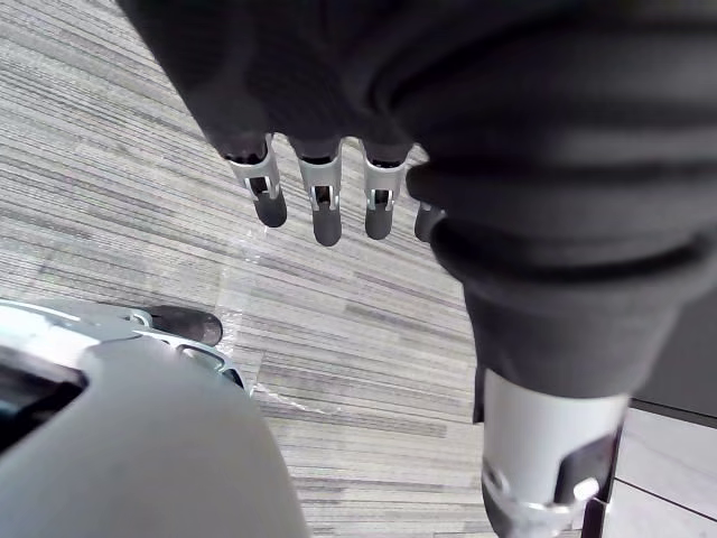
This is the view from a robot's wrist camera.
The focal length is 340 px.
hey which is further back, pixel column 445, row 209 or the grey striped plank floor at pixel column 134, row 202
grey striped plank floor at pixel column 134, row 202

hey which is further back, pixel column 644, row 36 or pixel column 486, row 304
pixel column 486, row 304

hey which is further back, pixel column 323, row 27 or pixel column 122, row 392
pixel column 122, row 392

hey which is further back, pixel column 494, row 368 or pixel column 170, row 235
pixel column 170, row 235

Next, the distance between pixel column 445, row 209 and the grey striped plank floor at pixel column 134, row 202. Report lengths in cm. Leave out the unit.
57.8

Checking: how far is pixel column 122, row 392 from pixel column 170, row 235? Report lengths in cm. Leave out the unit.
45.4

